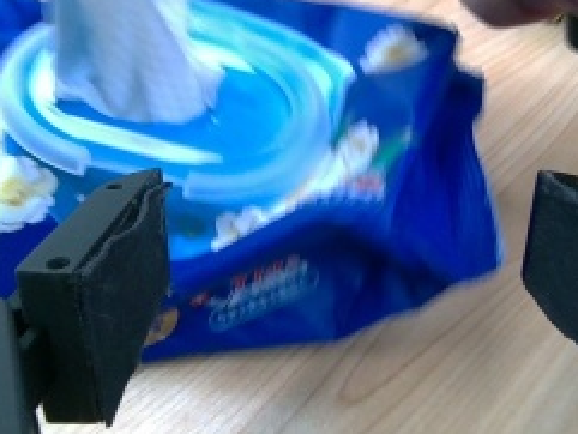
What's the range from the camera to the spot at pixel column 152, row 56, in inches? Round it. I'd say 6 in.
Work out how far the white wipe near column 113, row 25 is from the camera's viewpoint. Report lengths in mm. Close to 146 mm.
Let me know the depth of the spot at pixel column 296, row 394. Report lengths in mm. The depth is 151 mm.
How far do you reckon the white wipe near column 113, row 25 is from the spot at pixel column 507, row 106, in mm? Just about 179 mm.
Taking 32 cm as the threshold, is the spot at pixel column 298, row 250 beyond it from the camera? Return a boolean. false
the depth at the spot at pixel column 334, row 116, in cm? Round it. Its depth is about 16 cm.
